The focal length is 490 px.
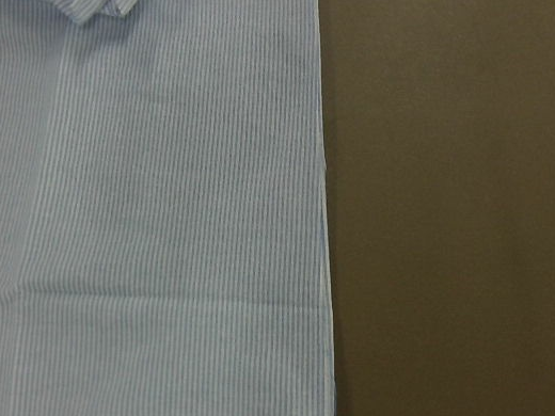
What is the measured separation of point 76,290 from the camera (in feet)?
0.84

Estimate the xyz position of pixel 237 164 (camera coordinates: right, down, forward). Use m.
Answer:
(-0.021, -0.023, 0.265)

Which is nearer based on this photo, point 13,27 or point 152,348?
point 152,348

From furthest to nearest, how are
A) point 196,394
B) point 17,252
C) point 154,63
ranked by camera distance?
point 154,63, point 17,252, point 196,394

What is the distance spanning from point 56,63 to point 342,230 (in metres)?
0.19

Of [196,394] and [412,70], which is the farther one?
[412,70]

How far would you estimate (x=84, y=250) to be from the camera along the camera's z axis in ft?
0.85

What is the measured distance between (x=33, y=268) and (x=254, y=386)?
12.9cm

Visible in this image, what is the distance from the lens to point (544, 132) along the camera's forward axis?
0.26m

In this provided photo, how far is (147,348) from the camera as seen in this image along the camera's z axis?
247mm

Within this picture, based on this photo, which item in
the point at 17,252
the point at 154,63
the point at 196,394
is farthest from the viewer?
the point at 154,63

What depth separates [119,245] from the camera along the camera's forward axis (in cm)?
26.0

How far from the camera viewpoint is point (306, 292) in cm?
24.6

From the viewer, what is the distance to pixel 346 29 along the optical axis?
0.28 m

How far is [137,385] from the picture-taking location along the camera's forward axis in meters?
0.24

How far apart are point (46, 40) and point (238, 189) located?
0.15 meters

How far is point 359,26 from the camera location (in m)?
0.28

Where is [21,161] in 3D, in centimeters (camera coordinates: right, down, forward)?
(-14.2, -2.6, 27.7)

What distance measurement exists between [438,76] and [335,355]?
159 millimetres

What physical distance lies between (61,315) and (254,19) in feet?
0.63

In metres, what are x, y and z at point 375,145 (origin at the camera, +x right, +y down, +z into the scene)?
(0.052, -0.033, 0.262)

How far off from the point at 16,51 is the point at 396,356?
0.898 ft

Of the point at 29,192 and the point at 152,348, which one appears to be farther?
the point at 29,192
